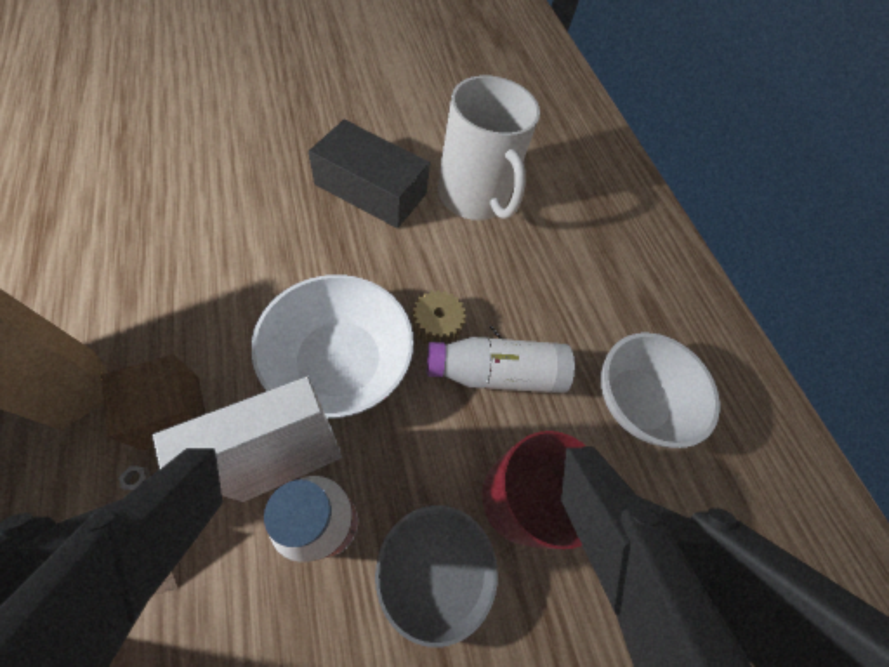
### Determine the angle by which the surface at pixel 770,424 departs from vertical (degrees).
90

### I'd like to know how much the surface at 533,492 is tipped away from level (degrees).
0

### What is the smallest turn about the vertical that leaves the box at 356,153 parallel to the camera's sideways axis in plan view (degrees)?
29

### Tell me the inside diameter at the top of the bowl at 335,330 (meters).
0.123

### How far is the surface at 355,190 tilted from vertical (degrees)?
0

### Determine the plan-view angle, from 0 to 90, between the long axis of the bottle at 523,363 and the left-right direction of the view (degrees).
1

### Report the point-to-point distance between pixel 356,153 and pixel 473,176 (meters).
0.123

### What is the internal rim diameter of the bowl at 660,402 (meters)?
0.097

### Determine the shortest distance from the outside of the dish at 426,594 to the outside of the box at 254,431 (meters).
0.067

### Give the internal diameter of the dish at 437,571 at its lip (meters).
0.081

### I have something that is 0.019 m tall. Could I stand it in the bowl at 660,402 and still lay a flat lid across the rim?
Yes.

